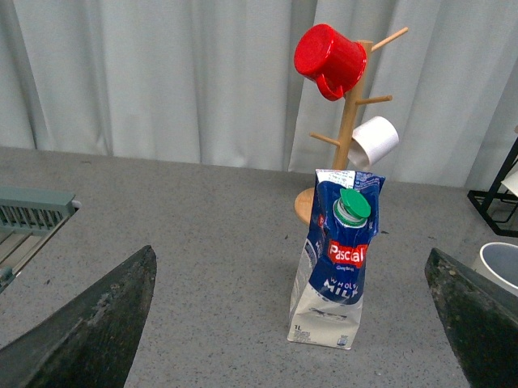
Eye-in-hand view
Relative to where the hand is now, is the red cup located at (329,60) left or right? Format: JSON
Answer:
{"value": "right"}
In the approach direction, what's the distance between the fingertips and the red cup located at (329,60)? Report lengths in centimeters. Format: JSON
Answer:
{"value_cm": 35.0}
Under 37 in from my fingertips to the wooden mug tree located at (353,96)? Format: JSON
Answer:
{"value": true}
